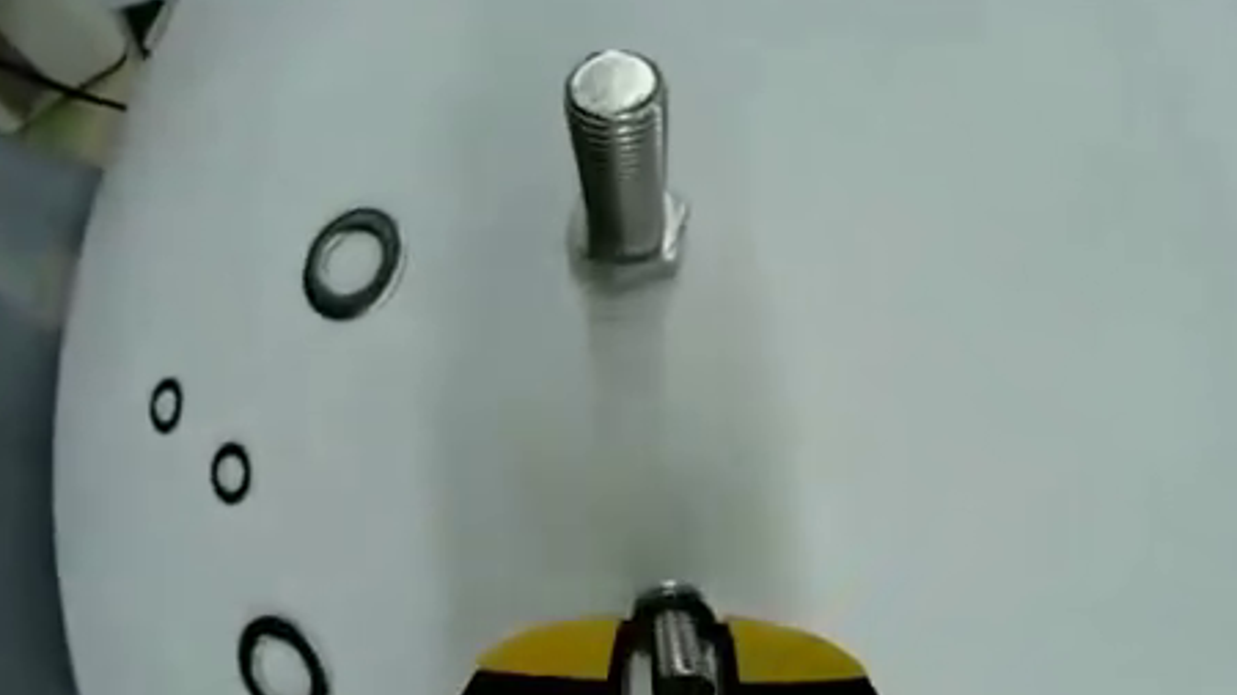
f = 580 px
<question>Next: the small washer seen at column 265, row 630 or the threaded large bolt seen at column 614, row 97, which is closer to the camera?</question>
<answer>the threaded large bolt</answer>
